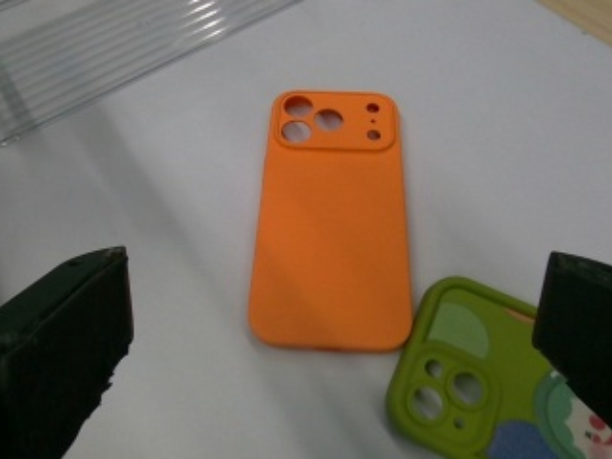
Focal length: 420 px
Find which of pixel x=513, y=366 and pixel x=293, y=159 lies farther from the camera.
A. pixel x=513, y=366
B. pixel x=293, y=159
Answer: B
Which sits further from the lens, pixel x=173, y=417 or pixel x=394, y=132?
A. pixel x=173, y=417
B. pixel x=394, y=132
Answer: B
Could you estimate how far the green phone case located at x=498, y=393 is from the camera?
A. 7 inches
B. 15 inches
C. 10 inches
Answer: A
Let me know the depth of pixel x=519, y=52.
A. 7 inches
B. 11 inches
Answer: B
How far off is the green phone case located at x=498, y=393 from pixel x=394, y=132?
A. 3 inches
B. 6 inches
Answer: B
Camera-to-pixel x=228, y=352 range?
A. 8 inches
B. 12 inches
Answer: A
